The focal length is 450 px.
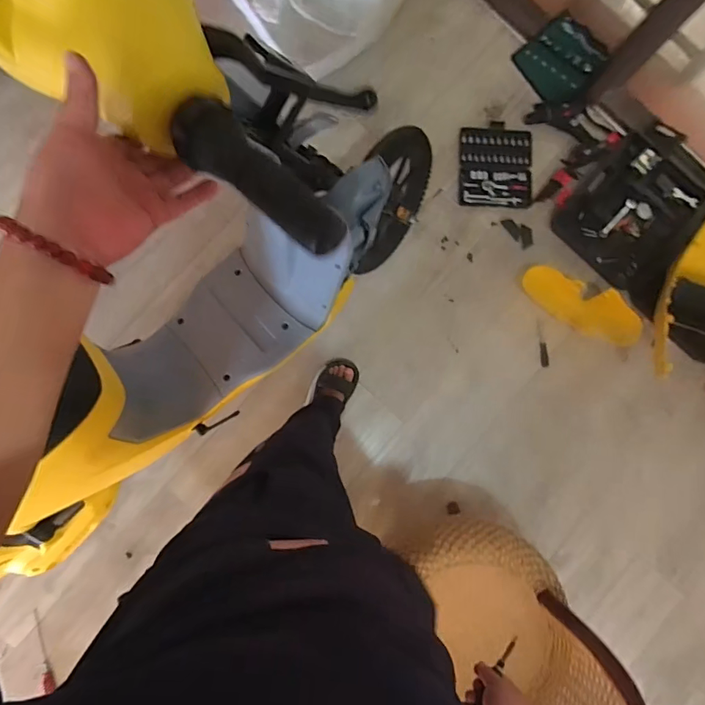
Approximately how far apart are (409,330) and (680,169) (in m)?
0.96

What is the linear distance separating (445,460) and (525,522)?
325 mm

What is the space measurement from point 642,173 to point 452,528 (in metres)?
1.17

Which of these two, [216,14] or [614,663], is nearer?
[614,663]

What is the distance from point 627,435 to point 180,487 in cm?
136.1

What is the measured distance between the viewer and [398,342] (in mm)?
1399

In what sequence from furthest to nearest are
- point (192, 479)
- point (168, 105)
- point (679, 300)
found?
1. point (679, 300)
2. point (192, 479)
3. point (168, 105)

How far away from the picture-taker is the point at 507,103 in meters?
1.38

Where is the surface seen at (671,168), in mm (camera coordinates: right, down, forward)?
(987, -571, 1404)

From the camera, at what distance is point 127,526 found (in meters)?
1.32

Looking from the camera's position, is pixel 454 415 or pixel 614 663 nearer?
pixel 614 663

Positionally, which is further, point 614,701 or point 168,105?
point 614,701

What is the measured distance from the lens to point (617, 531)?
1417mm

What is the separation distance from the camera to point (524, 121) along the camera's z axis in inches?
54.77

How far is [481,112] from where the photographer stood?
4.525 ft

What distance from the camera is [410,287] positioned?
1.39m

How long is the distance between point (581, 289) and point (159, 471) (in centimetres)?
133.9

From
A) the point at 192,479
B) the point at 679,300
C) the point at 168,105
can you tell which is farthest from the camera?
the point at 679,300

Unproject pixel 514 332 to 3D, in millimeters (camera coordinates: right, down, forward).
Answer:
(499, -61, 1398)

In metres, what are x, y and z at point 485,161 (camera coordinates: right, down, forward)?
(0.406, -0.583, 1.384)

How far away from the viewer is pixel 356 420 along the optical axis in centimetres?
138.2

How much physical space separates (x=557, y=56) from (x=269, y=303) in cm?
115.3

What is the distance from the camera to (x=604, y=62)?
1.33 meters
